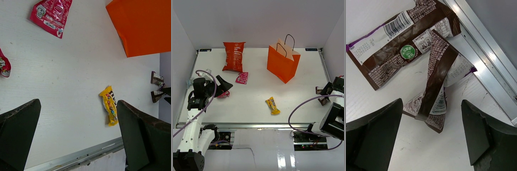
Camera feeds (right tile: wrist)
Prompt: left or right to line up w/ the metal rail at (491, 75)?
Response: Right

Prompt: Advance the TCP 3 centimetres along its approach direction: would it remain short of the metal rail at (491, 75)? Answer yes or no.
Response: Yes

